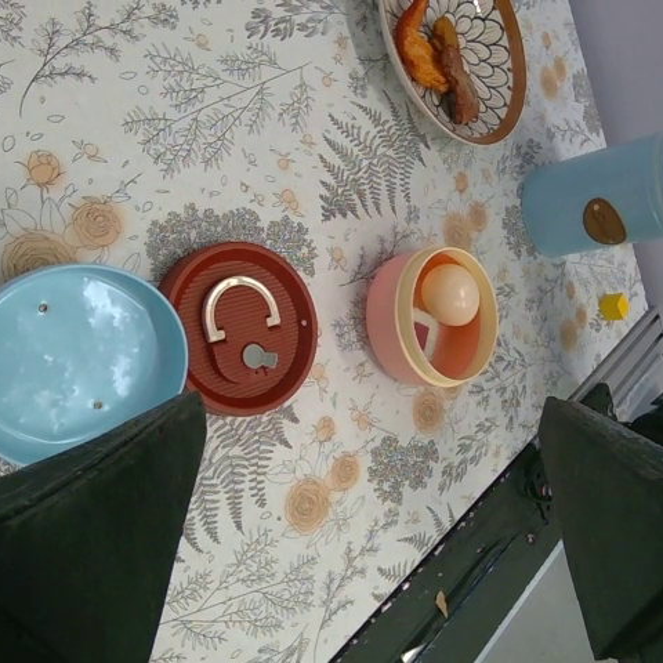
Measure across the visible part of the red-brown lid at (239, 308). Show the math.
True size: about 11.3 cm
Edges: (221, 243), (267, 409)
Size in pixels = sqrt((267 - 221)^2 + (409 - 243)^2) = 172 px
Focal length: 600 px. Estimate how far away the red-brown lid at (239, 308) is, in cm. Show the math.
Depth = focal length * true size / size in pixels = 600 * 11.3 / 172 = 39.4 cm
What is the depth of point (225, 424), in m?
0.395
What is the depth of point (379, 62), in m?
0.515
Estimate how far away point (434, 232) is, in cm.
55.1
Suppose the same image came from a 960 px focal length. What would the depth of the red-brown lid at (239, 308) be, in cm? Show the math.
Depth = focal length * true size / size in pixels = 960 * 11.3 / 172 = 63.1 cm
